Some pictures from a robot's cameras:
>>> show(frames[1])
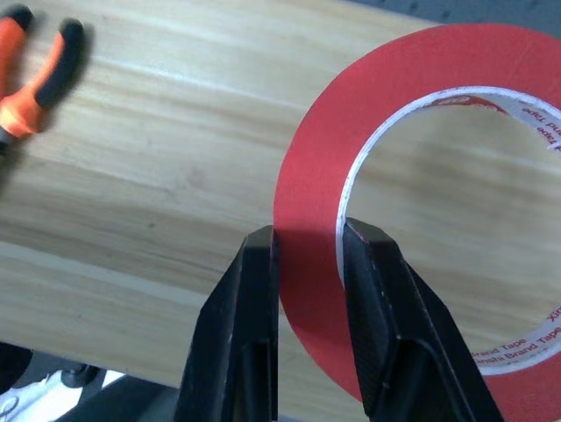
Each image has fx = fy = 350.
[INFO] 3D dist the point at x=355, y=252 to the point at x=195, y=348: 1.7 inches
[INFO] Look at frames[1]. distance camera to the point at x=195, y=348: 2.4 inches
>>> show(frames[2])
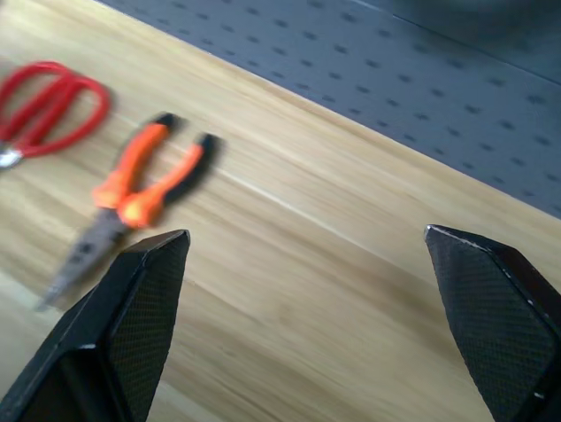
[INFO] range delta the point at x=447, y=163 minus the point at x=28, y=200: 2.0 inches
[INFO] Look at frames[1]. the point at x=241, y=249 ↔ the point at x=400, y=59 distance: 2.7 inches
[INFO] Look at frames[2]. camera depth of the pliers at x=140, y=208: 9.2 inches
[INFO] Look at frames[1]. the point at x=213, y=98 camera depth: 9.3 inches
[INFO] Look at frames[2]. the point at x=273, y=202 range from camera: 10.3 inches
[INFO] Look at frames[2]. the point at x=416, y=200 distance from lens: 10.8 inches
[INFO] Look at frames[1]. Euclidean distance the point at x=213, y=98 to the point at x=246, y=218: 3.4 inches
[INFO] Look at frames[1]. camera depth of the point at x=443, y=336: 2.4 inches
